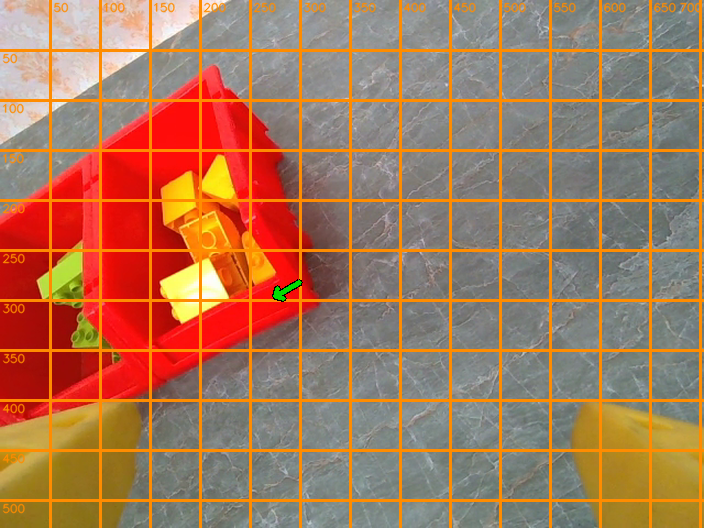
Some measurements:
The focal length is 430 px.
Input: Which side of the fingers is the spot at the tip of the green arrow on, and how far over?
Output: 4.8 cm to the left
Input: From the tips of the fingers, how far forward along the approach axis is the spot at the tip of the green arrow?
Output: 15.1 cm
